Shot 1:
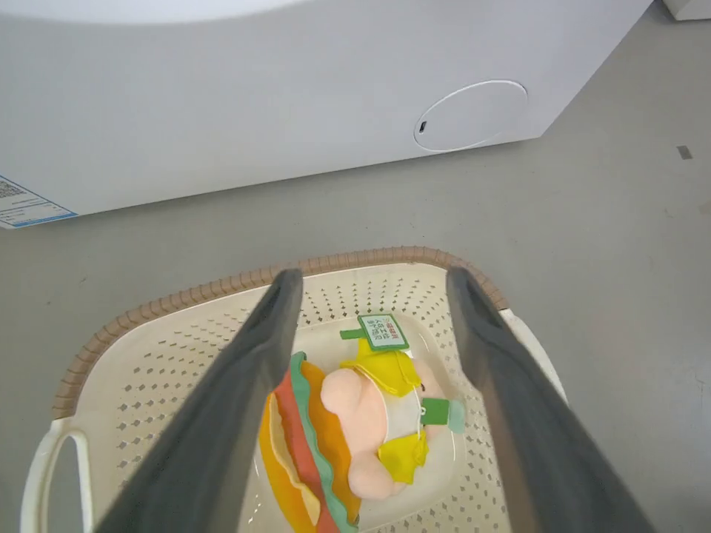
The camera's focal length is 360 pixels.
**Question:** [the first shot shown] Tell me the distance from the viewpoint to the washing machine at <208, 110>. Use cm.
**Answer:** 28.0 cm

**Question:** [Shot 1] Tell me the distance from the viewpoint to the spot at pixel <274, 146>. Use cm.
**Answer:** 34.2 cm

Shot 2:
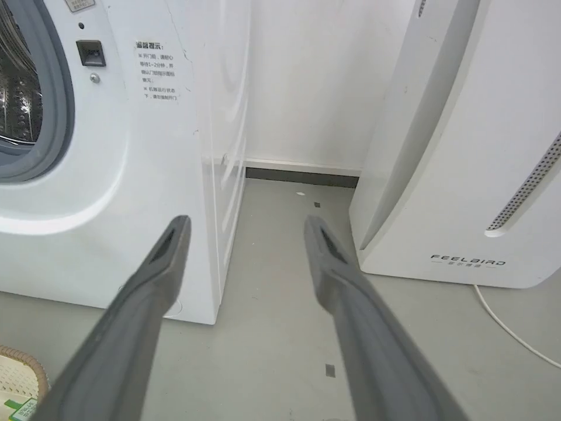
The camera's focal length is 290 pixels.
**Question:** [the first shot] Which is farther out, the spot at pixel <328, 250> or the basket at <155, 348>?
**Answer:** the spot at pixel <328, 250>

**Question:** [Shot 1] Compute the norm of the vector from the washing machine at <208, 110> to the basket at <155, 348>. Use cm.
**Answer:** 18.6 cm

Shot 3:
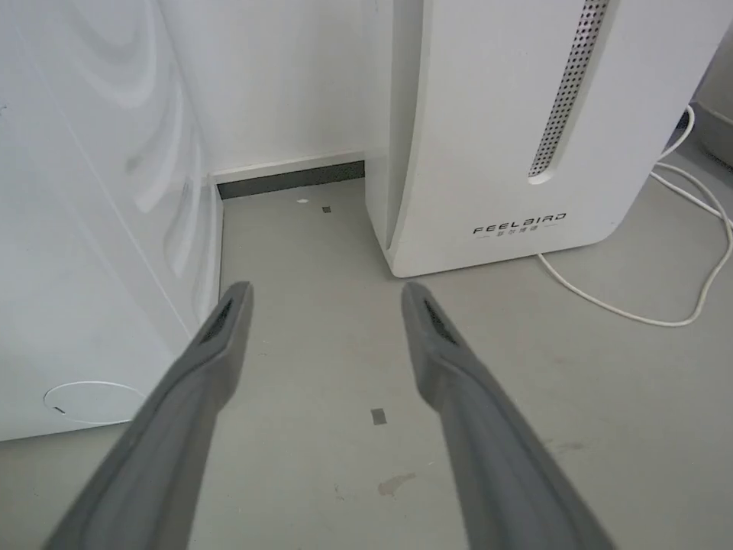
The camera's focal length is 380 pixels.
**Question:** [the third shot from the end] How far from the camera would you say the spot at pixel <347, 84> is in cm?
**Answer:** 27.6 cm

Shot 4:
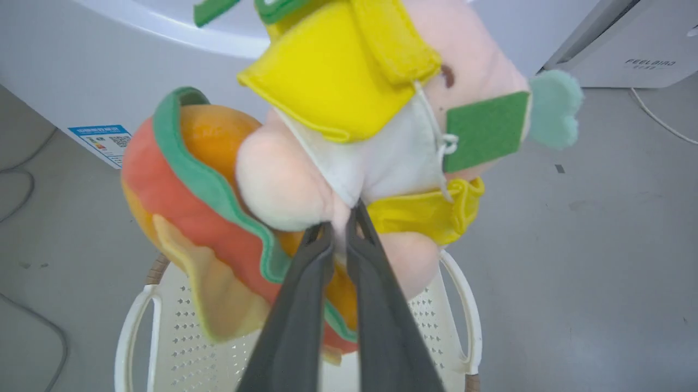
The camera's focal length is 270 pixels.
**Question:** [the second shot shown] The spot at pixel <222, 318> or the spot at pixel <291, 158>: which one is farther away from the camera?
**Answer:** the spot at pixel <291, 158>

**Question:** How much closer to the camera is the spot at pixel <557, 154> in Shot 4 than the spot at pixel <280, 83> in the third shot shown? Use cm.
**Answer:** 14.0 cm

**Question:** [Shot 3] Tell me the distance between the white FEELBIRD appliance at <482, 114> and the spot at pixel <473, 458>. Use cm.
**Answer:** 42.8 cm

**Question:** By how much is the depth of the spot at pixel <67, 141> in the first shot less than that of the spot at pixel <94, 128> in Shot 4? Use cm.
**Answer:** 4.4 cm

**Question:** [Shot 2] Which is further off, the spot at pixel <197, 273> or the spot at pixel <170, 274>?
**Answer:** the spot at pixel <197, 273>

